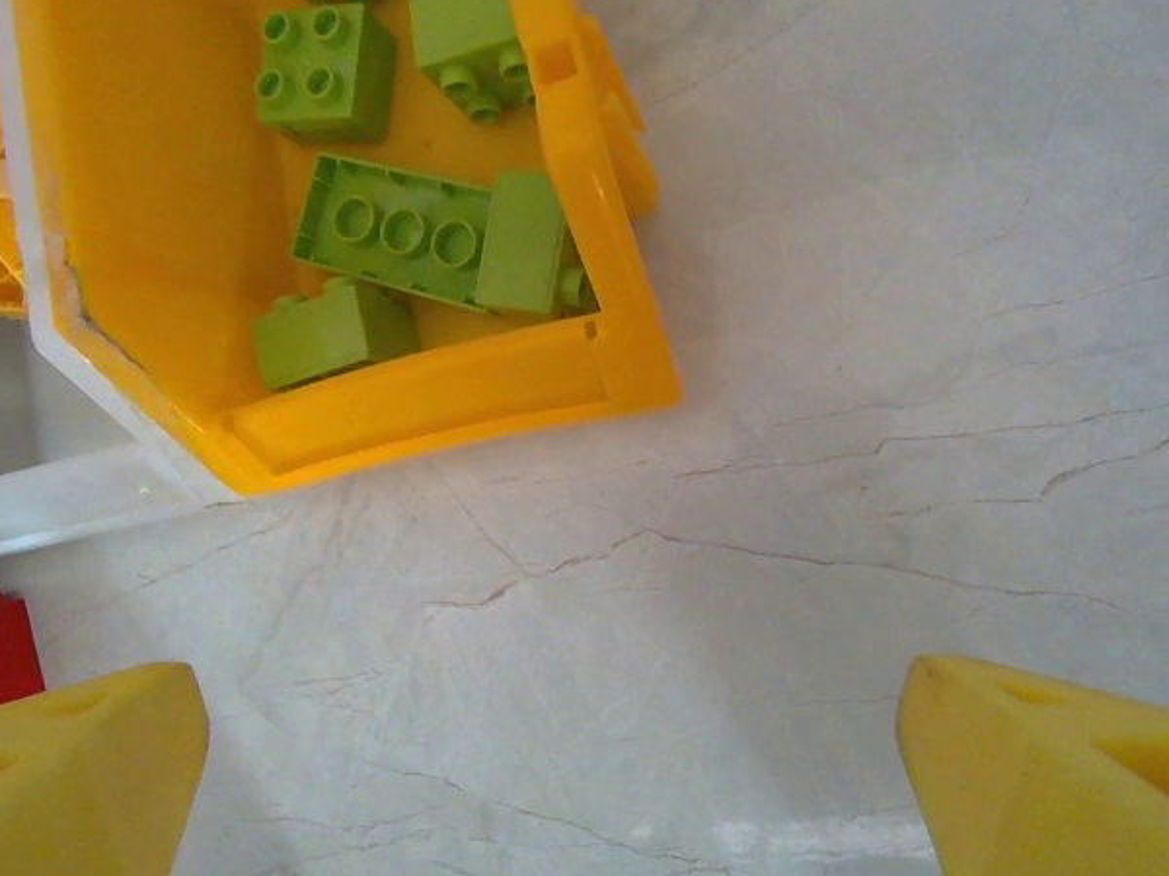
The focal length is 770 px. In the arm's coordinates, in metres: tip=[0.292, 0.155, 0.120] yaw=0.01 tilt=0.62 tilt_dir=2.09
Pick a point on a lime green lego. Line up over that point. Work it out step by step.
Lime green lego: pixel (336, 331)
Going straight down, the gripper lands at: (688, 575)
Error right in the picture ≈ -0.078 m
Error up in the picture ≈ 0.062 m
Picture right, in the arm's axes = (cos(yaw), sin(yaw)) = (cos(0.01), sin(0.01)) = (1.000, 0.010)
Picture up, in the arm's axes = (-sin(yaw), cos(yaw)) = (-0.010, 1.000)
Move = error right * picture right + error up * picture up = -0.078 * (1.000, 0.010) + 0.062 * (-0.010, 1.000) = (-0.079, 0.061) m
New position = tip + move = (0.292, 0.155) + (-0.079, 0.061) = (0.213, 0.216) m
Length of the move = sqrt((-0.079)^2 + 0.061^2) = 0.100 m
Lined up to begin with (within 0.02 m)? 0.100 >= 0.02, so no
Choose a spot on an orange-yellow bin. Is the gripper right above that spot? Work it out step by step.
Orange-yellow bin: pixel (180, 195)
Going straight down, the gripper lands at: (688, 575)
Error right in the picture ≈ -0.115 m
Error up in the picture ≈ 0.097 m
Picture right, in the arm's axes = (cos(yaw), sin(yaw)) = (cos(0.01), sin(0.01)) = (1.000, 0.010)
Picture up, in the arm's axes = (-sin(yaw), cos(yaw)) = (-0.010, 1.000)
Move = error right * picture right + error up * picture up = -0.115 * (1.000, 0.010) + 0.097 * (-0.010, 1.000) = (-0.116, 0.096) m
New position = tip + move = (0.292, 0.155) + (-0.116, 0.096) = (0.176, 0.251) m
Length of the move = sqrt((-0.116)^2 + 0.096^2) = 0.151 m
Lined up (within 0.02 m)? 0.151 >= 0.02, so no
